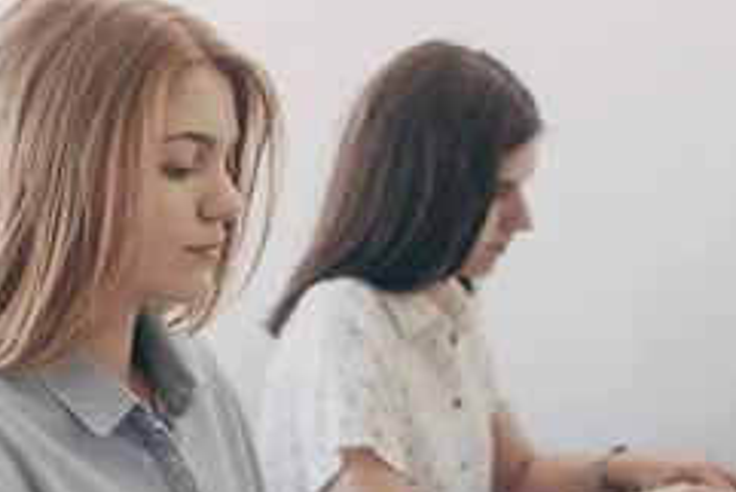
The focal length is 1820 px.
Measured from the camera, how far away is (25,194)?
134 centimetres

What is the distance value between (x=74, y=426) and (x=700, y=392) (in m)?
1.38

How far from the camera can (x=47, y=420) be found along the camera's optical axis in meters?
1.36

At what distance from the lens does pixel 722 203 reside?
2.54 metres

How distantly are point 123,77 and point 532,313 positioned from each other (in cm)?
136

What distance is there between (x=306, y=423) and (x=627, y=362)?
74cm

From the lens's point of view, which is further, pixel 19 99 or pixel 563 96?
pixel 563 96

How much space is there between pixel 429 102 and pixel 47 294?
87 centimetres

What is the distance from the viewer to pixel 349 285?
212cm

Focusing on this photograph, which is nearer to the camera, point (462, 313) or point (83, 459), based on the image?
point (83, 459)

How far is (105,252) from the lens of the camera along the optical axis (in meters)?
1.34

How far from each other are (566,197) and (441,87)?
0.52 meters

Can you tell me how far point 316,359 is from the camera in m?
2.05

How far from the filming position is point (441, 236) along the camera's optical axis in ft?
7.00

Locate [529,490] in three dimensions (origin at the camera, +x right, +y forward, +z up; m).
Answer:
(0.21, 2.39, -0.32)

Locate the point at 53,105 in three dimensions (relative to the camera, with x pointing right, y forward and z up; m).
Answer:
(-0.23, 1.36, 0.10)

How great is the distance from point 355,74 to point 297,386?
787 mm

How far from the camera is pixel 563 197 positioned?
8.58 ft

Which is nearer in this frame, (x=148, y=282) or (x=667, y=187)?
(x=148, y=282)

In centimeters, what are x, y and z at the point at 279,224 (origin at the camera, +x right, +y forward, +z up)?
(-14, 279, 3)

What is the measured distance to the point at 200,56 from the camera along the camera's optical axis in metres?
1.43
